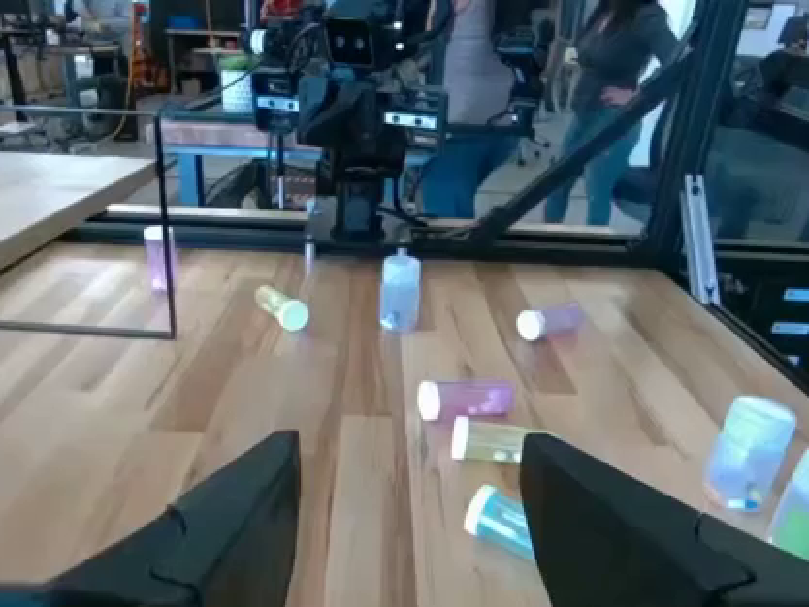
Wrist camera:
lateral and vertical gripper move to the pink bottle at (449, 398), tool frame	right 45 millimeters and down 117 millimeters
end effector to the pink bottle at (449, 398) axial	291 millimeters
